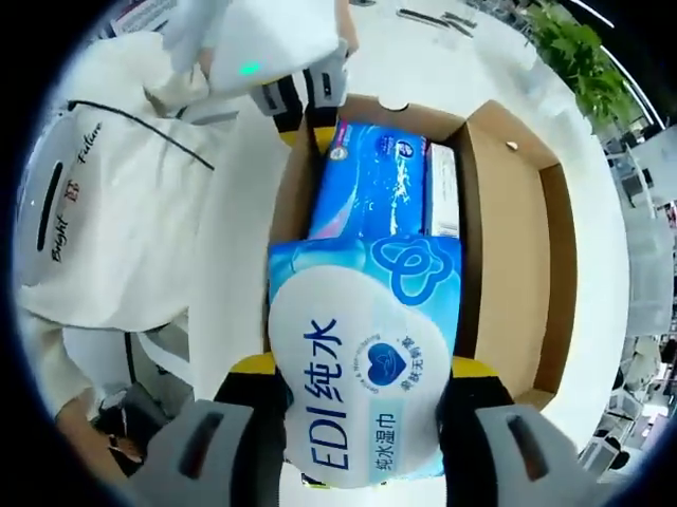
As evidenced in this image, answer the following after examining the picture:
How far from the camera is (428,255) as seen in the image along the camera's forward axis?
0.079 metres

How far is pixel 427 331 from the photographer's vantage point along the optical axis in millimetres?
74

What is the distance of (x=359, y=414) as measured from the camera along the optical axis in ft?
0.229

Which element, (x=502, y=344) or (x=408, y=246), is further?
(x=502, y=344)

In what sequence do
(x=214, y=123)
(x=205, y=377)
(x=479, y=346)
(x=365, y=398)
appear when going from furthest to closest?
(x=214, y=123) > (x=205, y=377) > (x=479, y=346) > (x=365, y=398)

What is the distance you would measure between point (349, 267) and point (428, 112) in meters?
0.184

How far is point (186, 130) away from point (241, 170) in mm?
136

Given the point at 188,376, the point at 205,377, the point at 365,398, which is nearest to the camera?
the point at 365,398

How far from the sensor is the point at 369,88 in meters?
0.272

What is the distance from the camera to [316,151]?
0.679 feet

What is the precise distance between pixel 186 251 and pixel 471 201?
1.031 ft

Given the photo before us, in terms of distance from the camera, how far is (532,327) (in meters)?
0.176

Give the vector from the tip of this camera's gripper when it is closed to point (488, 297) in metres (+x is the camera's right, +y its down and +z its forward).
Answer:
(0.091, -0.025, 0.022)

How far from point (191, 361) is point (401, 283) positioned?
0.284m

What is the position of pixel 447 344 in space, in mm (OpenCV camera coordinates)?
(34, 32, 73)

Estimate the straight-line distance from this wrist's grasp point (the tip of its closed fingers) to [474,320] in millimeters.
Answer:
83

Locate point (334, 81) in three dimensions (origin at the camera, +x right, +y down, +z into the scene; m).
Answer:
(-0.017, -0.134, 0.129)

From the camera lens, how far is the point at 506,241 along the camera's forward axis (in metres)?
0.166

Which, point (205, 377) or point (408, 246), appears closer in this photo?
point (408, 246)

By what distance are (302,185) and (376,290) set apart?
0.141 meters

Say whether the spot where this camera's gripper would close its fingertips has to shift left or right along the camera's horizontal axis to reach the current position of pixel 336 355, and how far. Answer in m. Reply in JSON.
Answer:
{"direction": "left", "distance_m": 0.018}

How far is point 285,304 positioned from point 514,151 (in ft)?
0.927

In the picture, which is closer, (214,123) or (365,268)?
(365,268)

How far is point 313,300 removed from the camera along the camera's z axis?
82 millimetres

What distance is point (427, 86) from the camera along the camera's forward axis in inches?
11.27

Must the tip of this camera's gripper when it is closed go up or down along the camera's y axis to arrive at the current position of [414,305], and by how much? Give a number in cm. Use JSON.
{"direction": "up", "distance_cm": 3.8}

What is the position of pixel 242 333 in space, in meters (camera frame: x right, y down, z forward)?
(-0.127, 0.084, 0.214)
